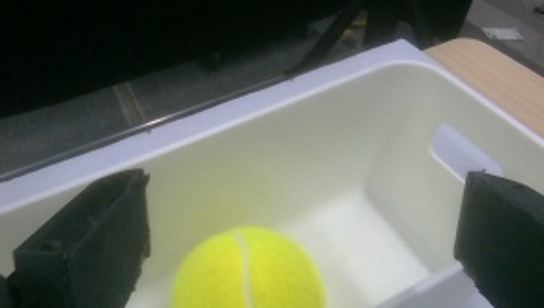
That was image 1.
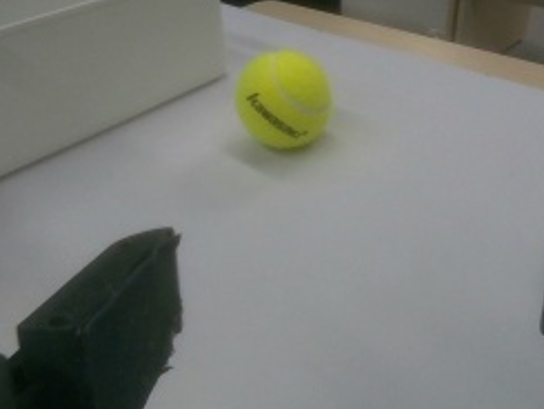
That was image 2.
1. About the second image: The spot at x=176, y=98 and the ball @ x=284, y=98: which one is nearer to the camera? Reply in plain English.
The ball @ x=284, y=98 is nearer.
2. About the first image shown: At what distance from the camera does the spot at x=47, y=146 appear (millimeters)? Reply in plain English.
1172 mm or so.
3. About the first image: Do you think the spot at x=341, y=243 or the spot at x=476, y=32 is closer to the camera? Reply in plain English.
The spot at x=341, y=243 is the nearer one.
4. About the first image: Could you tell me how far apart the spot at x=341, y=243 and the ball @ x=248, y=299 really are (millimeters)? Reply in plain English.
It's about 100 mm.
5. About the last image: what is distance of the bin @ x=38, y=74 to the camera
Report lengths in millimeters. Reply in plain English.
Roughly 347 mm from the viewpoint.
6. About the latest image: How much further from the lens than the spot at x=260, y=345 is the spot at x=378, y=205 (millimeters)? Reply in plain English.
Roughly 68 mm.
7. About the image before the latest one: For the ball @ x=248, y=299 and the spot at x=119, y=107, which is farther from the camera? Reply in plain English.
The spot at x=119, y=107 is further away.
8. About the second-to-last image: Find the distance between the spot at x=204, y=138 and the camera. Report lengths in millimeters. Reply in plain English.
Roughly 165 mm.
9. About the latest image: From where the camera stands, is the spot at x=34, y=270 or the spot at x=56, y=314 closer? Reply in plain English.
That's the spot at x=56, y=314.
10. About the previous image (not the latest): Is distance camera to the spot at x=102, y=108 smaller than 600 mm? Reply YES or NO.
NO
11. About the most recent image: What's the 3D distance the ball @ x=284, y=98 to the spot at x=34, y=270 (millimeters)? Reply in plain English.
I'd say 179 mm.
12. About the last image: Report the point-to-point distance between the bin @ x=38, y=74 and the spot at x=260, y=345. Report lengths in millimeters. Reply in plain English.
Around 248 mm, point to point.
